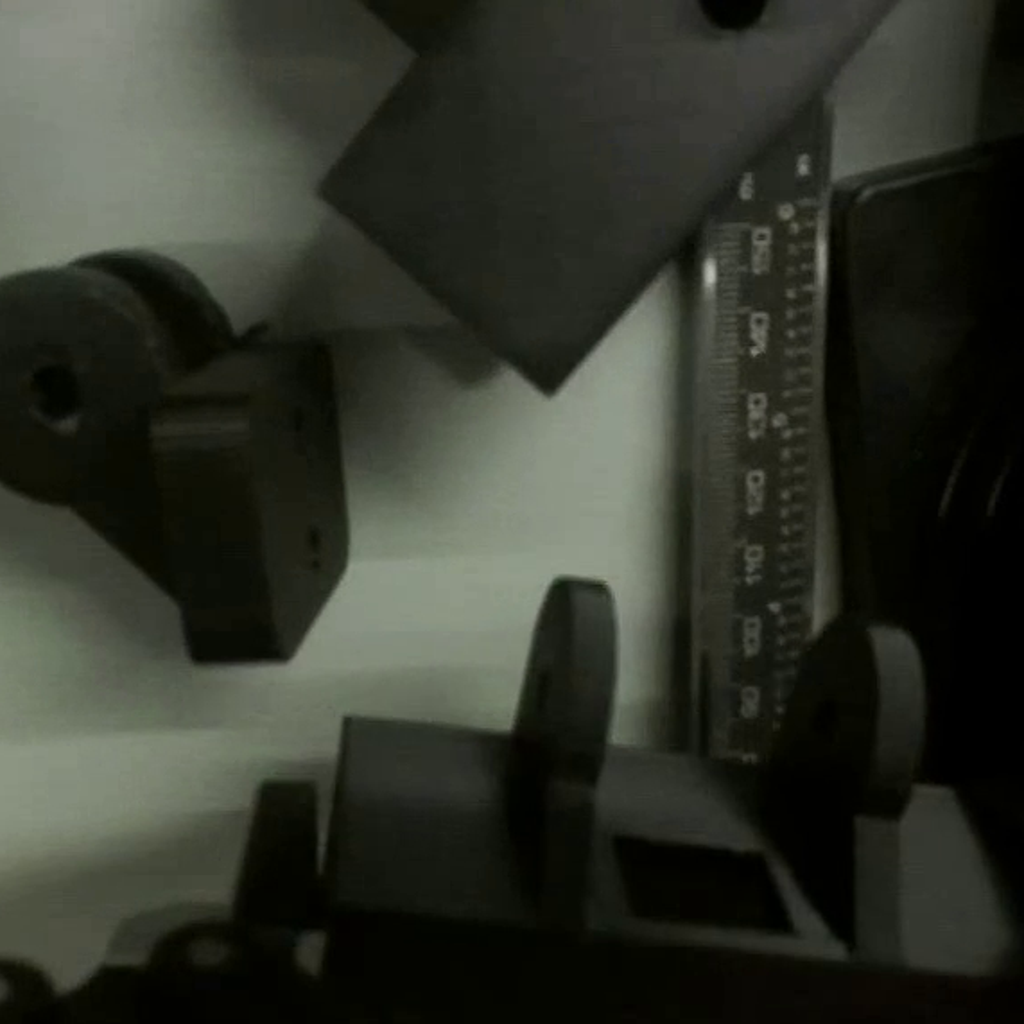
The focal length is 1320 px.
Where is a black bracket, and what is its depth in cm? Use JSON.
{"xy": [156, 424], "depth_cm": 13.2}
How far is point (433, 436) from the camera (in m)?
0.172
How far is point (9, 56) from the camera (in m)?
0.151
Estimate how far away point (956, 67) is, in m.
0.164
